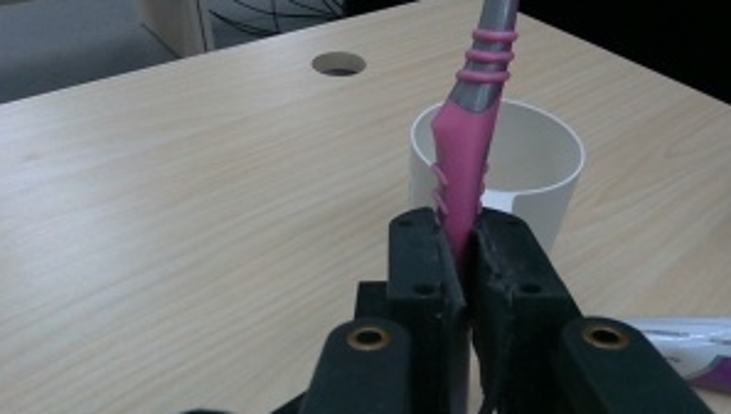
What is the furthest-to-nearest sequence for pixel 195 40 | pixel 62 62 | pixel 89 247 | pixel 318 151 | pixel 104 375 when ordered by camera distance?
pixel 62 62 → pixel 195 40 → pixel 318 151 → pixel 89 247 → pixel 104 375

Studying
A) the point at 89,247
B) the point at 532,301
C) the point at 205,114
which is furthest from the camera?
the point at 205,114

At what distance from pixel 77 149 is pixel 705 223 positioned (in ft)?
1.410

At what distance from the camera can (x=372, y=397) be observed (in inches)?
2.36

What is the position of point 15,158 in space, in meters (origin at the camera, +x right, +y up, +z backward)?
(-0.230, 0.032, -0.373)

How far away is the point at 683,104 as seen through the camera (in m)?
0.463

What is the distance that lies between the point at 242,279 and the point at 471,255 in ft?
0.706

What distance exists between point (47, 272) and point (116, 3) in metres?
2.200

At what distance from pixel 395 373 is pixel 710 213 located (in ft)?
1.205

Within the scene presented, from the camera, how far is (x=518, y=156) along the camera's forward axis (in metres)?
0.268

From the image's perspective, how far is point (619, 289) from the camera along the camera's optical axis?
29.4 centimetres

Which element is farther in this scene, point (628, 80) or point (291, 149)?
point (628, 80)

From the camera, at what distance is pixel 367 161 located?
1.254 ft

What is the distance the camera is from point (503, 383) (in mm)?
77

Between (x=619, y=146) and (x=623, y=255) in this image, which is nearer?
(x=623, y=255)

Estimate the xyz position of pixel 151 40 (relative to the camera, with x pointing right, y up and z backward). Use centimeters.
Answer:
(-74.3, 58.1, -194.3)

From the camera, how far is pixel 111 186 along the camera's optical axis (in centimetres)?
35.4

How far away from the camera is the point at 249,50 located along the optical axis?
0.510 meters

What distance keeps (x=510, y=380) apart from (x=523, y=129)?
202 millimetres

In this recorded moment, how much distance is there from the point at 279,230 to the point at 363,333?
0.259 meters

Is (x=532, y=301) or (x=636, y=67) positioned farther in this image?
(x=636, y=67)

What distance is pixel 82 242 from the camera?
31.5cm

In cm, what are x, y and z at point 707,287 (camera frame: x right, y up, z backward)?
(20.1, -4.7, -29.6)
